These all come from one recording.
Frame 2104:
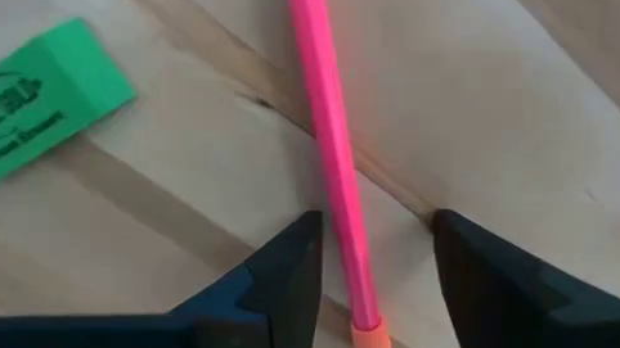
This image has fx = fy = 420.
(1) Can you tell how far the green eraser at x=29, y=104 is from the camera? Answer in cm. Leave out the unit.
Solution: 9.6
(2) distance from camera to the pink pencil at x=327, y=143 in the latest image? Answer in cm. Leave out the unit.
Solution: 9.5
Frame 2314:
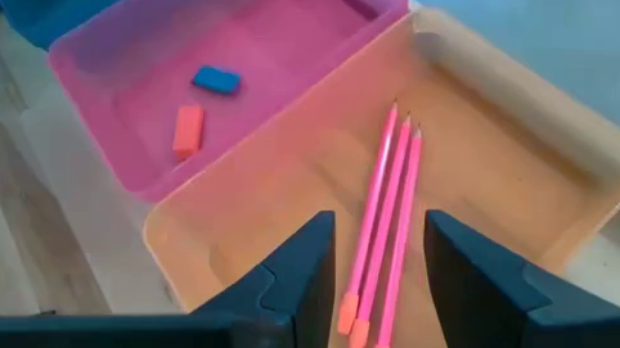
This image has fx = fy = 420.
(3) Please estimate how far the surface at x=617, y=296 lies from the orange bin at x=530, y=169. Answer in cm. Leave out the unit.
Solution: 9.9
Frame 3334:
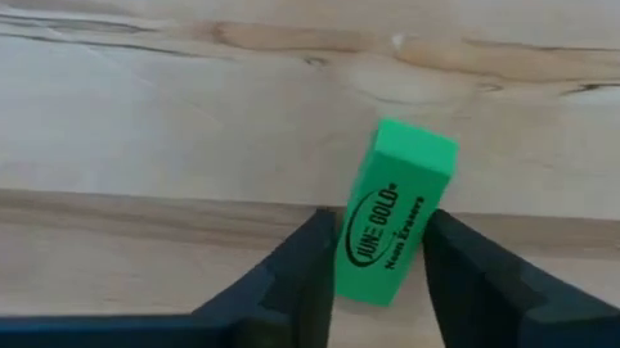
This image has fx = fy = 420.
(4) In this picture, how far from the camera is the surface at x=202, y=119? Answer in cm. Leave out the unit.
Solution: 9.3
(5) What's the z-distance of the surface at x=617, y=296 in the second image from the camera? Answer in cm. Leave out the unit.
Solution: 25.0
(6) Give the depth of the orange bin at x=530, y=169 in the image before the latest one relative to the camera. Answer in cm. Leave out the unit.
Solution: 29.6
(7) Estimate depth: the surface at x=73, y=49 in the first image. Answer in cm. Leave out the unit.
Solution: 9.2
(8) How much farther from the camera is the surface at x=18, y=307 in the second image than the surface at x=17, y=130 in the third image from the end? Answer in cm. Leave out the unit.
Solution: 24.3
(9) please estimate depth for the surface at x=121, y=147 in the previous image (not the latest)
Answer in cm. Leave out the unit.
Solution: 34.9
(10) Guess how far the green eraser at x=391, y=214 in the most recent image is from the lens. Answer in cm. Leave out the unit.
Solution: 9.6
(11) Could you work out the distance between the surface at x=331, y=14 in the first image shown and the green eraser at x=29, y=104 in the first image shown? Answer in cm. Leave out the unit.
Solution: 6.9
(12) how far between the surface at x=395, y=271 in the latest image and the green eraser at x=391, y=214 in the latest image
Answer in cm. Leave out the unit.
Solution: 1.7
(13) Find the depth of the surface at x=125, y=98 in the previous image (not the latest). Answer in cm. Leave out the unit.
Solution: 41.7
